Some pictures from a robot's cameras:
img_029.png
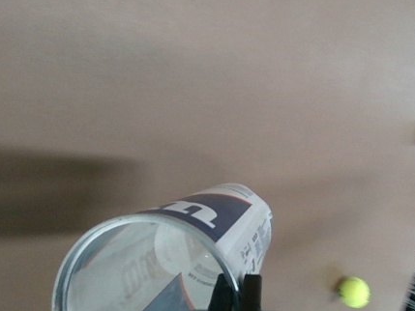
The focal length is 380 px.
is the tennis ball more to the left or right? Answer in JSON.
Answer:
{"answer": "right"}
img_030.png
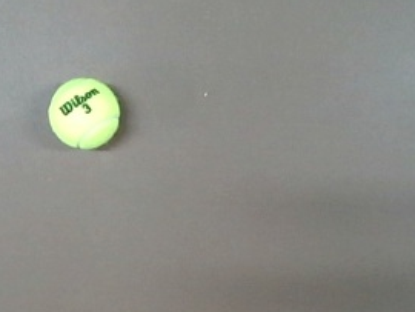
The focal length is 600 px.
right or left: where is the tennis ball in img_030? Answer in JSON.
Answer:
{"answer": "left"}
